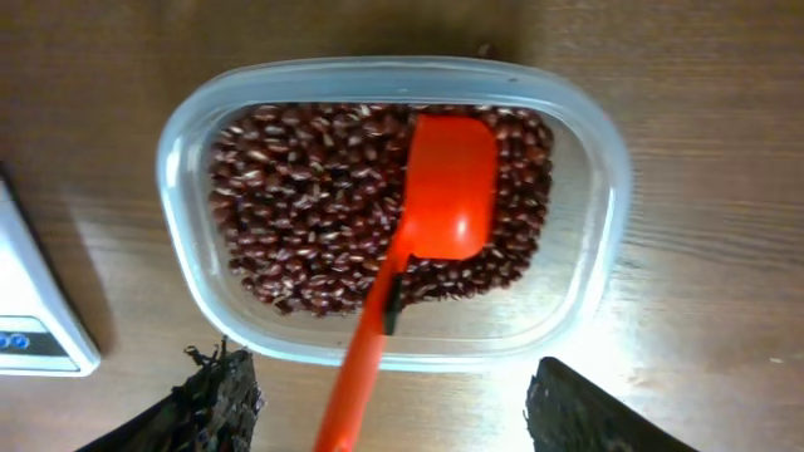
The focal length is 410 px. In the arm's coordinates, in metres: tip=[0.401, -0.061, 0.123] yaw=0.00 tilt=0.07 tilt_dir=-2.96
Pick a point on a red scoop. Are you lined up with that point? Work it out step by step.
Red scoop: pixel (447, 188)
Going straight down, the gripper lands at: (409, 252)
Offset right in the picture ~ 0.012 m
Offset up in the picture ~ 0.023 m
Picture right, in the arm's axes = (cos(yaw), sin(yaw)) = (cos(0.00), sin(0.00)) = (1.000, 0.000)
Picture up, in the arm's axes = (-sin(yaw), cos(yaw)) = (0.000, 1.000)
Move = offset right * picture right + offset up * picture up = 0.012 * (1.000, 0.000) + 0.023 * (0.000, 1.000) = (0.012, 0.023) m
New position = tip + move = (0.401, -0.061) + (0.012, 0.023) = (0.413, -0.038) m
Length of the move = sqrt(0.012**2 + 0.023**2) = 0.026 m
Lined up (within 0.02 m)? 0.026 >= 0.02, so no
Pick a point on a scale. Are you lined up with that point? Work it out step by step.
Scale: pixel (30, 328)
Going straight down, the gripper lands at: (409, 252)
Offset right in the picture ~ -0.244 m
Offset up in the picture ~ -0.098 m
Picture right, in the arm's axes = (cos(yaw), sin(yaw)) = (cos(0.00), sin(0.00)) = (1.000, 0.000)
Picture up, in the arm's axes = (-sin(yaw), cos(yaw)) = (0.000, 1.000)
Move = offset right * picture right + offset up * picture up = -0.244 * (1.000, 0.000) + (-0.098) * (0.000, 1.000) = (-0.244, -0.098) m
New position = tip + move = (0.401, -0.061) + (-0.244, -0.098) = (0.157, -0.159) m
Length of the move = sqrt((-0.244)**2 + (-0.098)**2) = 0.263 m
Lined up (within 0.02 m)? 0.263 >= 0.02, so no
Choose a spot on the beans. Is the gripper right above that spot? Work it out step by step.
Beans: pixel (302, 200)
Going straight down, the gripper lands at: (409, 252)
Offset right in the picture ~ -0.043 m
Offset up in the picture ~ 0.013 m
Picture right, in the arm's axes = (cos(yaw), sin(yaw)) = (cos(0.00), sin(0.00)) = (1.000, 0.000)
Picture up, in the arm's axes = (-sin(yaw), cos(yaw)) = (0.000, 1.000)
Move = offset right * picture right + offset up * picture up = -0.043 * (1.000, 0.000) + 0.013 * (0.000, 1.000) = (-0.043, 0.013) m
New position = tip + move = (0.401, -0.061) + (-0.043, 0.013) = (0.358, -0.048) m
Length of the move = sqrt((-0.043)**2 + 0.013**2) = 0.045 m
Lined up (within 0.02 m)? 0.045 >= 0.02, so no
